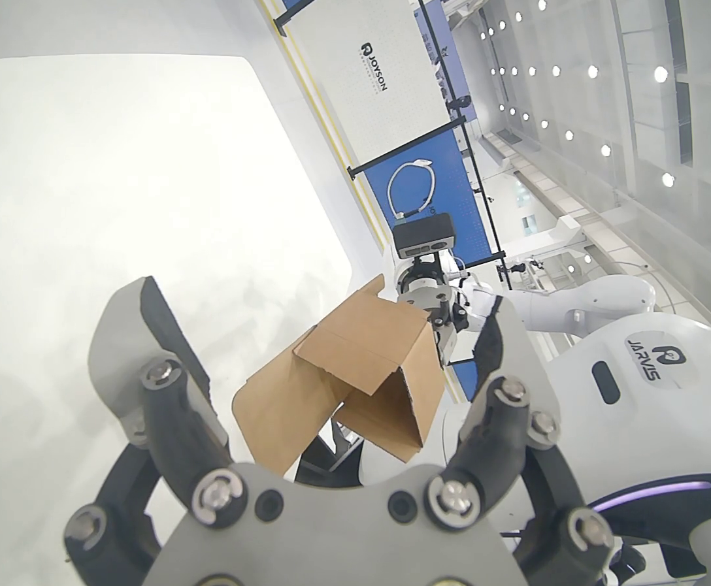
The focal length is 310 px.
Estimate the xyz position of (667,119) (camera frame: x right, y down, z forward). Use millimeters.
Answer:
(4149, -2296, 3925)

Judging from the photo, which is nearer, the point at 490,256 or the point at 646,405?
the point at 646,405

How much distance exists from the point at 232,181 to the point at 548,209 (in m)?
6.981

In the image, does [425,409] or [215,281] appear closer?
[425,409]

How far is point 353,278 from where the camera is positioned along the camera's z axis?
2577mm

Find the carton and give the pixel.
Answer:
(363, 379)

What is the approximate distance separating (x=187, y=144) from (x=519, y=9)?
25.342 ft

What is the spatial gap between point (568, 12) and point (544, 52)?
871mm

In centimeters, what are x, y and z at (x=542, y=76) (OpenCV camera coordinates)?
(352.2, -405.1, 568.9)

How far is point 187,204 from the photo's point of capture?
40.9 cm

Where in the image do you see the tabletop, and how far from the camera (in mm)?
[101,163], 308 mm

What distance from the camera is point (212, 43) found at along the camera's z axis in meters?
1.642

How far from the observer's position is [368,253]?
309.2 centimetres

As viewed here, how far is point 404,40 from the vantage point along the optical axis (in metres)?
2.476

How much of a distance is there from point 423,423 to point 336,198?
2.665 meters

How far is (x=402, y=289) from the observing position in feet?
1.478

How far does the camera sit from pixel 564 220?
5.739 meters

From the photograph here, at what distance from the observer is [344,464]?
916 millimetres
